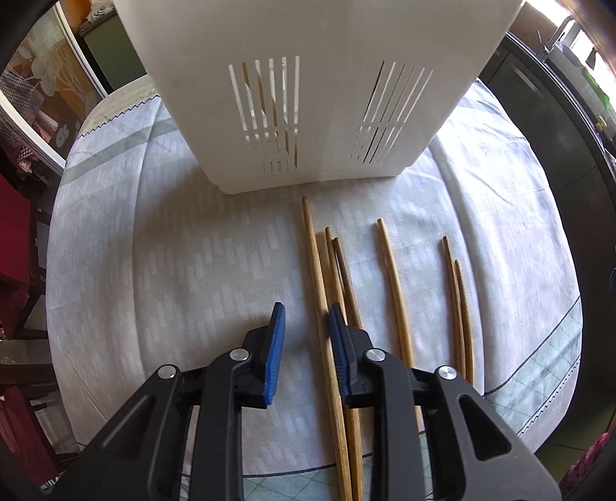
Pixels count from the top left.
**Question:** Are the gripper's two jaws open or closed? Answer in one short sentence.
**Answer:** The gripper's jaws are open.

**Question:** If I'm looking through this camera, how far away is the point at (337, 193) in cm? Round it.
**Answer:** Roughly 15 cm

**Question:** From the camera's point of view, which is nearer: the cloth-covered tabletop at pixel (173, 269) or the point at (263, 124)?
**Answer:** The point at (263, 124)

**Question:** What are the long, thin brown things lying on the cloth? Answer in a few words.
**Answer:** Wooden chopsticks or sticks

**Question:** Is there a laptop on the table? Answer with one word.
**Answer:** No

